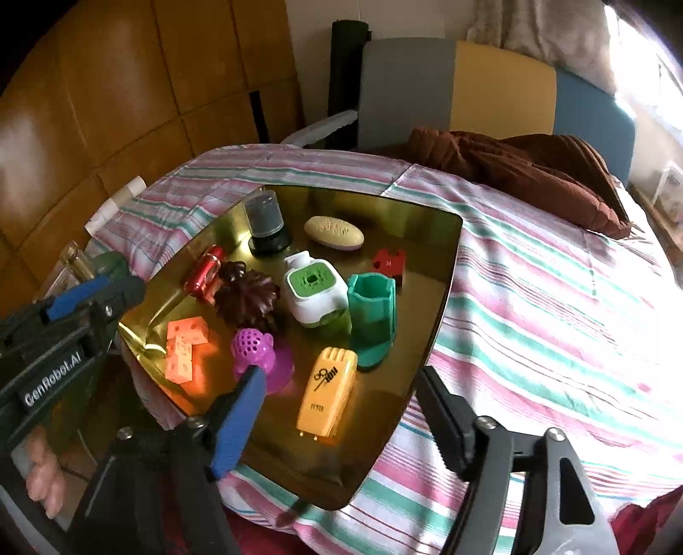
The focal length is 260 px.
**Depth reading at the green tube seen at x=370, y=314? Give it in cm.**
18.6 cm.

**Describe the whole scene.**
A shiny tray holding assorted small items rests on a surface covered with a pink, green and white striped cloth. Black gripper parts with blue pads reach in from the bottom and left. Behind are wooden panels, a grey, yellow and blue backrest, and a crumpled brown cloth.

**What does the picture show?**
A gold tray of small, colourful objects sits on a striped cloth, with black gripper parts in the foreground.

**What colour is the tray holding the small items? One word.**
Gold

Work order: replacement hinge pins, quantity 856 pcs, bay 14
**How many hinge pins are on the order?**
856 pcs

